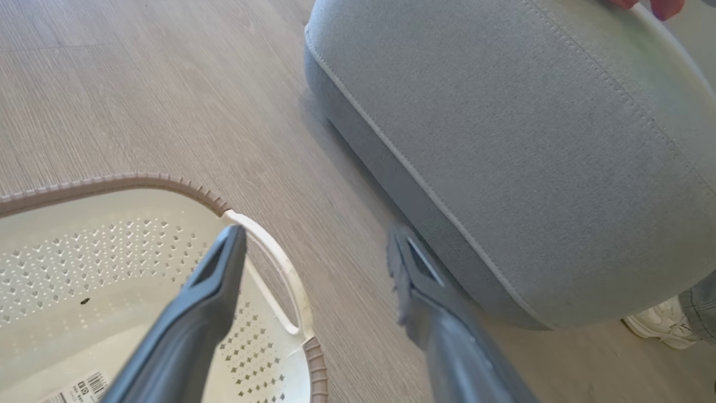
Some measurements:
> For this image, is the camera closer to point <327, 146> or not, when compared with point <25, 233>? Return a boolean.
False
> Taking 9 inches as the threshold, is point <561, 62> beyond it from the camera? Return a boolean.
True
> Out of point <87, 381> and point <554, 32>, which one is the farther away?
Point <554, 32>.
> Depth to point <307, 357>, please. Use inches.
9.9 inches.
> Please tell me the depth of point <634, 243> as seen from the camera. Use inches.
14.5 inches.
